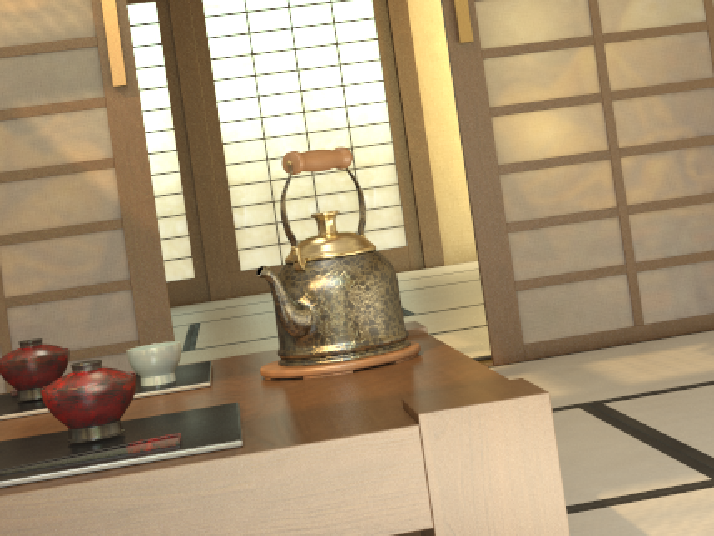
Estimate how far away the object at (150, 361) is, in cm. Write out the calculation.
Endpoints: (126, 353), (182, 353)
Actual size ≈ 7.7 cm
Size in pixels = 182 - 126 = 56 px
Focal length ≈ 1480 px
Distance = focal length × actual size / size in pixels = 1480 × 7.7 / 56 = 203.5 cm
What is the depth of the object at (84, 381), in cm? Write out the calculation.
Endpoints: (17, 390), (136, 388)
Actual size ≈ 17.6 cm
Size in pixels = √((136 - 17)² + (390 - 388)²) = 119 px
Distance = focal length × actual size / size in pixels = 1480 × 17.6 / 119 = 218.9 cm
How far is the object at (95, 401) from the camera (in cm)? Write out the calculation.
Endpoints: (41, 392), (135, 392)
Actual size ≈ 10.0 cm
Size in pixels = 135 - 41 = 94 px
Distance = focal length × actual size / size in pixels = 1480 × 10.0 / 94 = 157.4 cm
